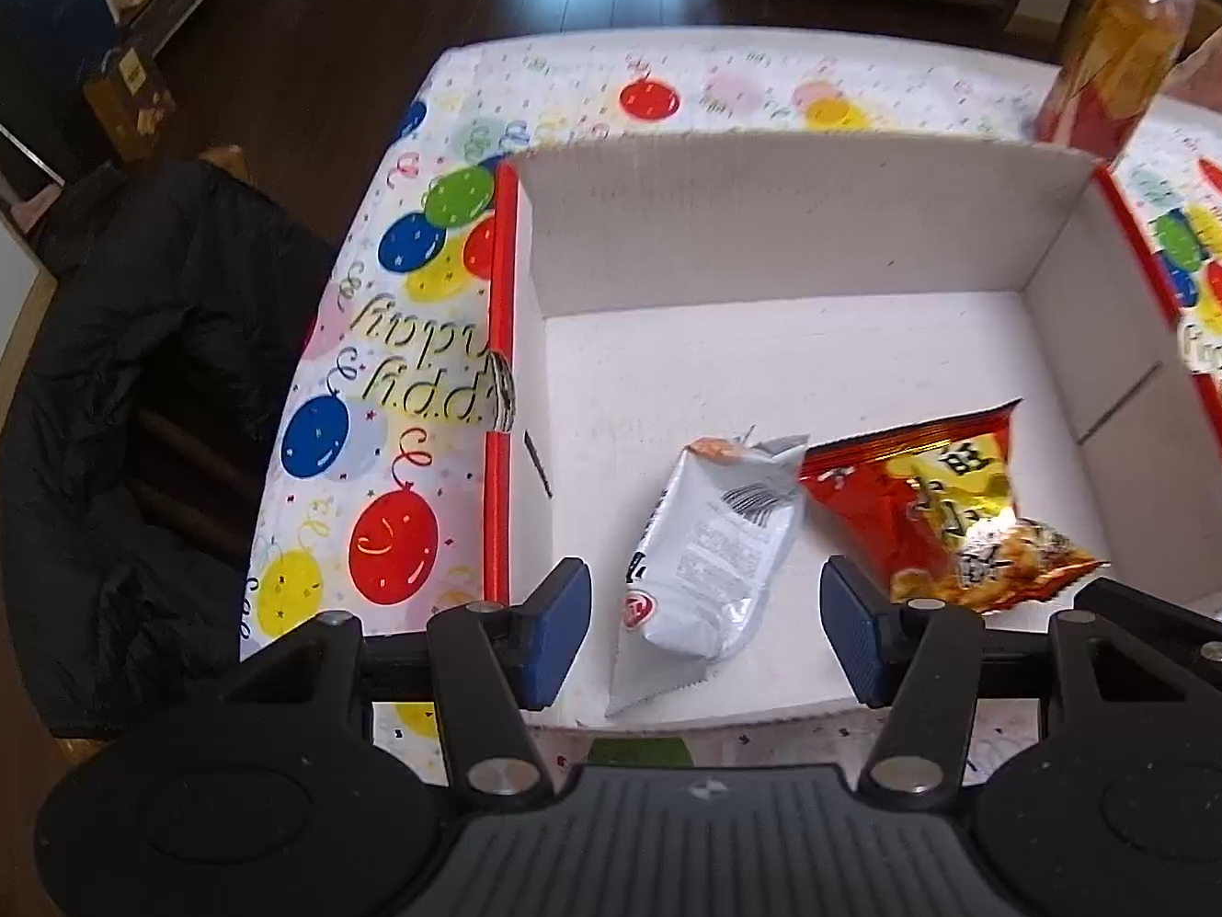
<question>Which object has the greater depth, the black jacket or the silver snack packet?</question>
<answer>black jacket</answer>
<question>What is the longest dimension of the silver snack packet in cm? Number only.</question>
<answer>10.8</answer>
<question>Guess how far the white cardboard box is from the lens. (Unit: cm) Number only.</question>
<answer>31.1</answer>
